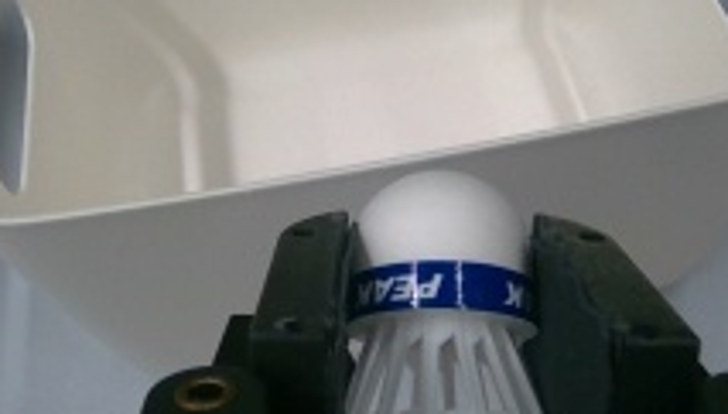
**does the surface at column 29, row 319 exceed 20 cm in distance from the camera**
yep

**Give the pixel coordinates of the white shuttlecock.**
column 435, row 323

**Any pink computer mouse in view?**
nope

